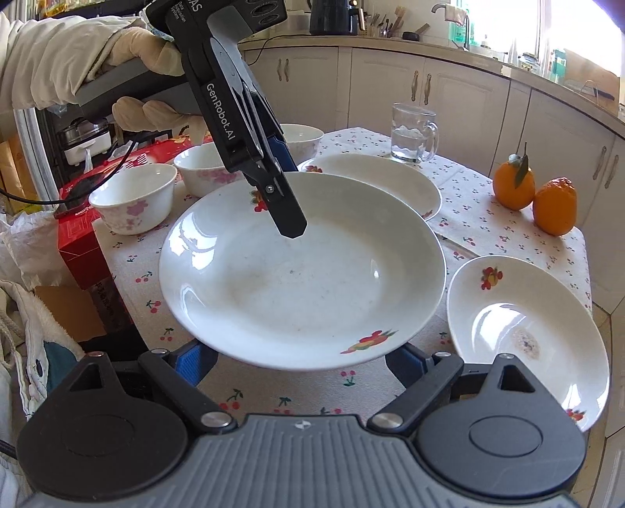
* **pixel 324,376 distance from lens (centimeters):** 18.1
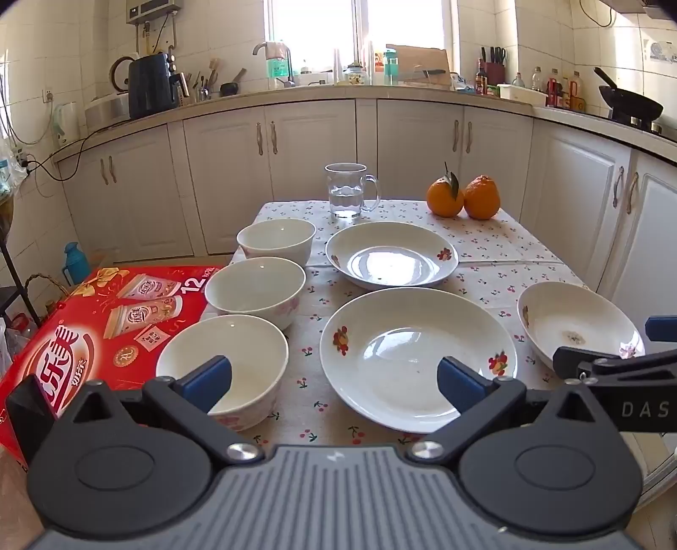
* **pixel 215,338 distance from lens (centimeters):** 26.7
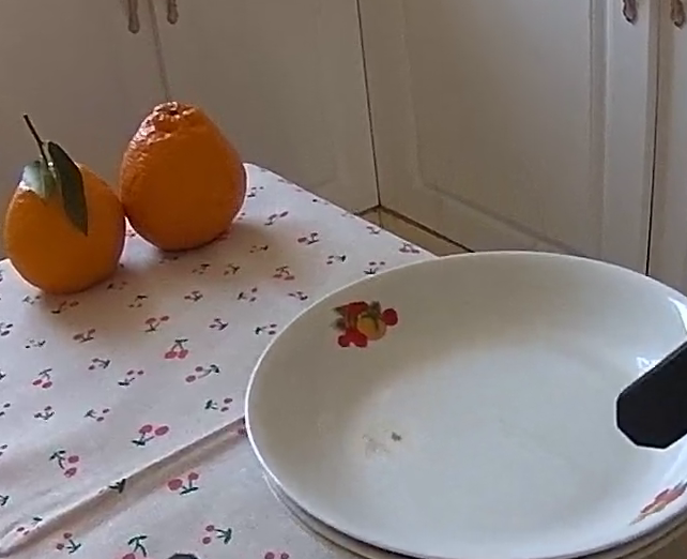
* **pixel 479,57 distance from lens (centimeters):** 115.6
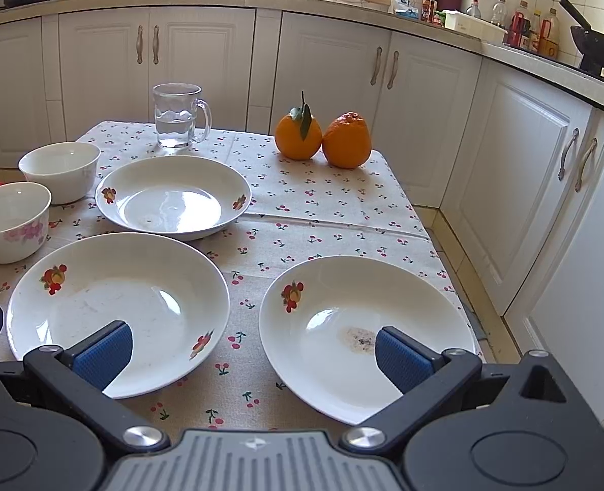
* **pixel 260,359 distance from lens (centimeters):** 28.2
